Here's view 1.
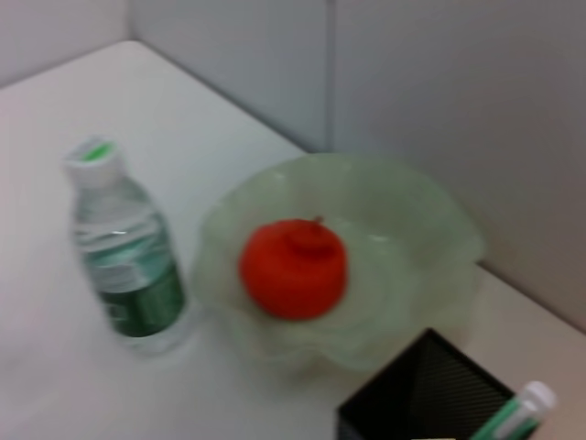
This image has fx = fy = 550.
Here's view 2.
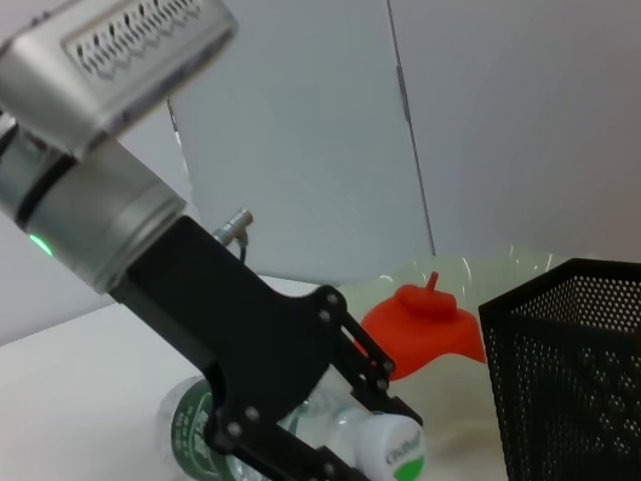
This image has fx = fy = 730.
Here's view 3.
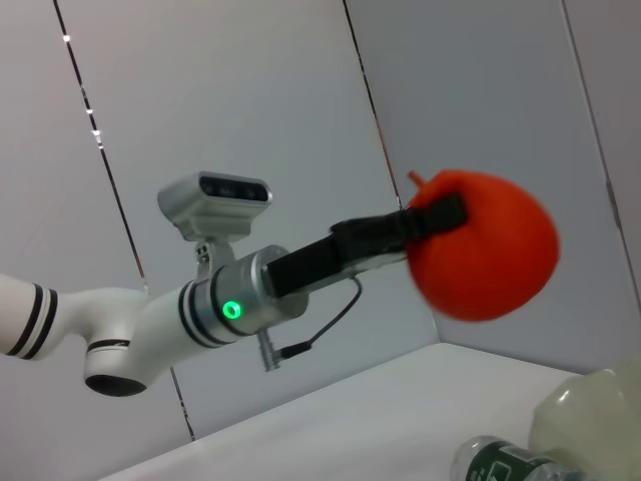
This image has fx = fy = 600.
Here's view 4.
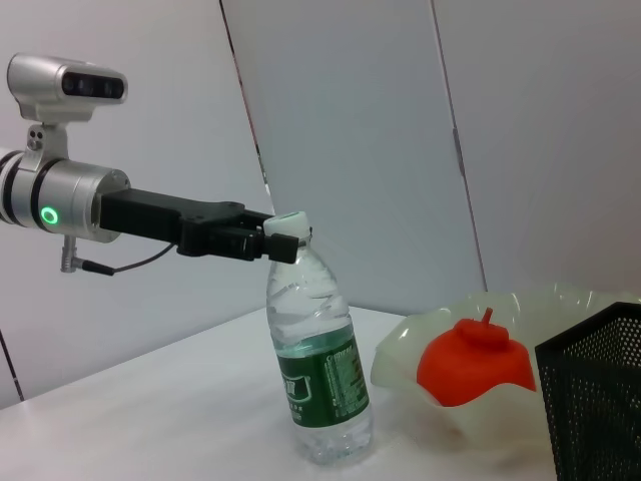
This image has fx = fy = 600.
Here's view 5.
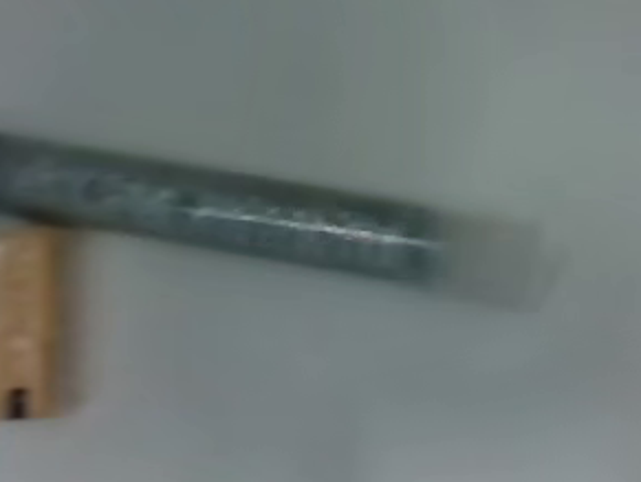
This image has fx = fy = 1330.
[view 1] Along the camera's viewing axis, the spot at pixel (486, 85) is 38.3 cm out.
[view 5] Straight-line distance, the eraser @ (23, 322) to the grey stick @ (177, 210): 3.1 cm.
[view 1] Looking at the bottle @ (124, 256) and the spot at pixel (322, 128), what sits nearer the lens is the bottle @ (124, 256).
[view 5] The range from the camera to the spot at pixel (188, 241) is 23.4 cm.
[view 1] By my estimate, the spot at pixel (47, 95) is 70.3 cm from the camera.
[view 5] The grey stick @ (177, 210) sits 23.2 cm from the camera.
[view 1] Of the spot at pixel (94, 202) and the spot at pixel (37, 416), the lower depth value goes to the spot at pixel (94, 202).
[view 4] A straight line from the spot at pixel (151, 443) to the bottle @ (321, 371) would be 22.2 cm long.
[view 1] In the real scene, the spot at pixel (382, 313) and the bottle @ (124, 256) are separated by 20.3 cm, point to point.
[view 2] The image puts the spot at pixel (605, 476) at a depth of 29.3 cm.
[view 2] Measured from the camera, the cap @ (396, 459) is 33.6 cm away.
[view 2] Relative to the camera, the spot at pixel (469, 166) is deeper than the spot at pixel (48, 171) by 31.0 cm.
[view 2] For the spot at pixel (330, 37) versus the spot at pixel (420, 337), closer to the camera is the spot at pixel (420, 337).
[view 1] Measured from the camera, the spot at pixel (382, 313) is 43.8 cm away.
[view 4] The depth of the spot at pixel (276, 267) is 43.7 cm.
